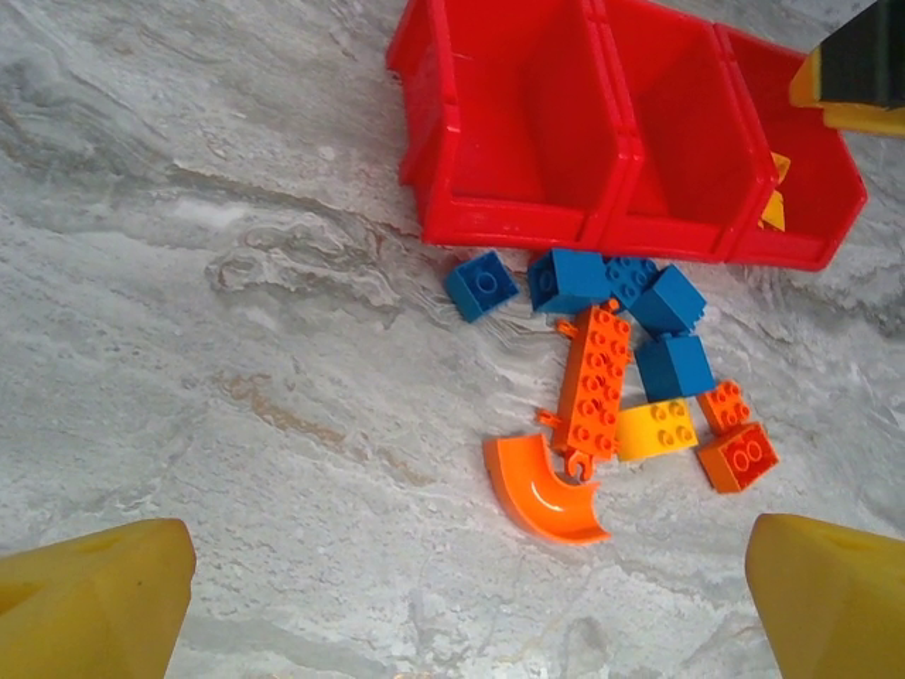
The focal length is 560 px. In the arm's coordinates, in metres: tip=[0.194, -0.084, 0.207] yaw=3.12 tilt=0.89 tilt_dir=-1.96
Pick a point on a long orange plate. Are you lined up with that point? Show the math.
Long orange plate: pixel (597, 379)
Going straight down, the gripper lands at: (298, 550)
Gap right in the image ≈ 0.169 m
Gap up in the image ≈ 0.100 m
Image right, in the arm's axes = (cos(yaw), sin(yaw)) = (cos(3.12), sin(3.12)) = (-1.000, 0.022)
Image up, in the arm's axes = (-sin(yaw), cos(yaw)) = (-0.022, -1.000)
Move = gap right × image right + gap up × image up = 0.169 × (-1.000, 0.022) + 0.100 × (-0.022, -1.000) = (-0.171, -0.096) m
New position = tip + move = (0.194, -0.084) + (-0.171, -0.096) = (0.023, -0.180) m
Distance to move = √((-0.171)² + (-0.096)²) = 0.196 m
Lined up (within 0.02 m)? 0.196 ≥ 0.02, so no
